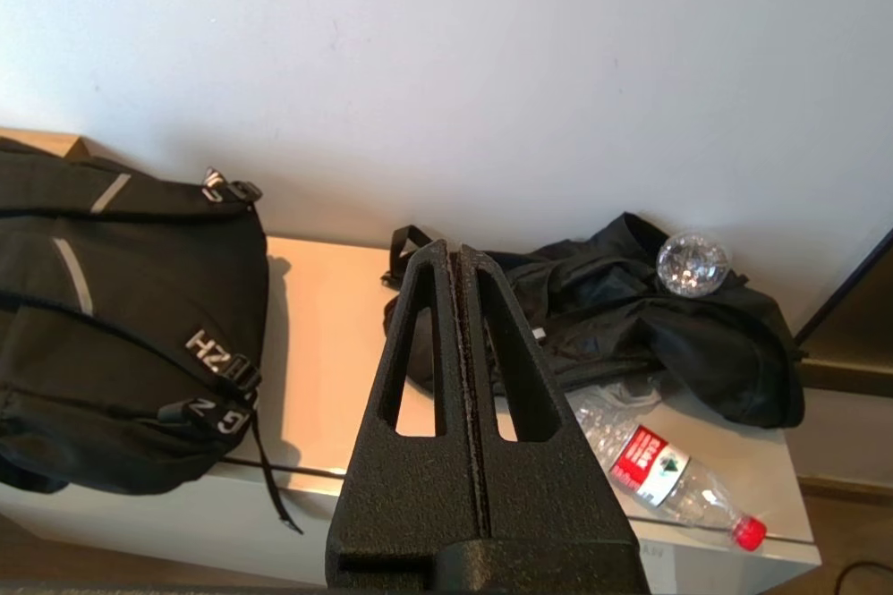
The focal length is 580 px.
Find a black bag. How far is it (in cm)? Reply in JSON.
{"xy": [52, 283], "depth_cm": 48.4}
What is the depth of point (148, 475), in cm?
50.4
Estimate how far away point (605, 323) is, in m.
0.62
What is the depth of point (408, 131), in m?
0.68
